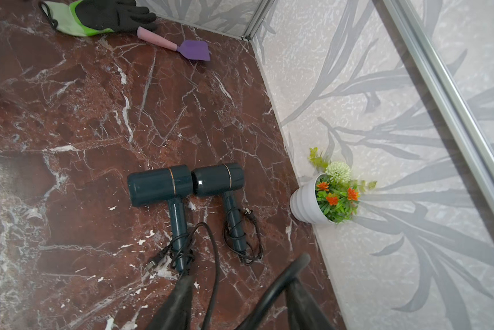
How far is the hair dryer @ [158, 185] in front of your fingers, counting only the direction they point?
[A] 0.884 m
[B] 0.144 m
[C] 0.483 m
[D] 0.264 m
[D] 0.264 m
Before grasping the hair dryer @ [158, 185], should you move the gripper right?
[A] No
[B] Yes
[A] No
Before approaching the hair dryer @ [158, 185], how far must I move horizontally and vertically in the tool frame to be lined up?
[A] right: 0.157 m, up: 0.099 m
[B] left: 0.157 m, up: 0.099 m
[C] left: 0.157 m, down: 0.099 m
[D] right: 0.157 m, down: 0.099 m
[C] left: 0.157 m, down: 0.099 m
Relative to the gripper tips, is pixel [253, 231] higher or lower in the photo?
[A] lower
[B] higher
[B] higher
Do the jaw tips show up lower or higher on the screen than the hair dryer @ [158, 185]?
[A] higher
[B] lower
[B] lower
